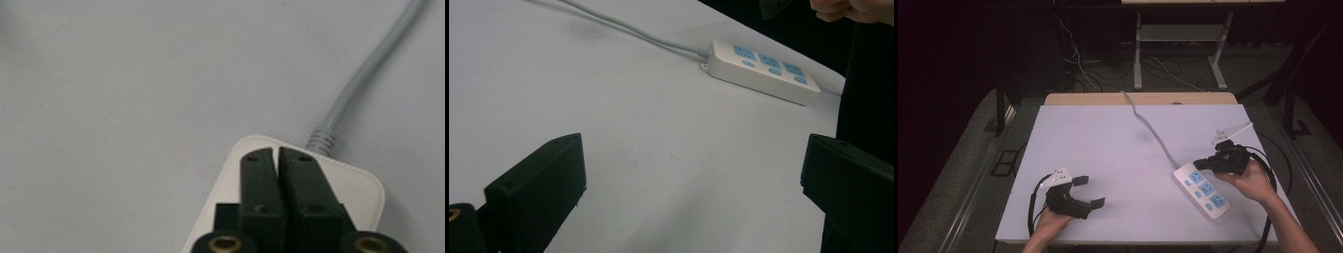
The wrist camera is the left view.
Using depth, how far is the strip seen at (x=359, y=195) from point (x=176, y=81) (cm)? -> That's roughly 12.7 cm.
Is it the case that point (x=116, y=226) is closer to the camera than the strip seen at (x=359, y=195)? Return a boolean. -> False
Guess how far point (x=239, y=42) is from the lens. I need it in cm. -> Roughly 24.6 cm.
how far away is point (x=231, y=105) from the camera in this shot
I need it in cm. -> Roughly 22.6 cm from the viewpoint.
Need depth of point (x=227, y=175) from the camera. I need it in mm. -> 178 mm, roughly.
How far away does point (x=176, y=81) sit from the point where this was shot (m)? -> Maybe 0.241 m.
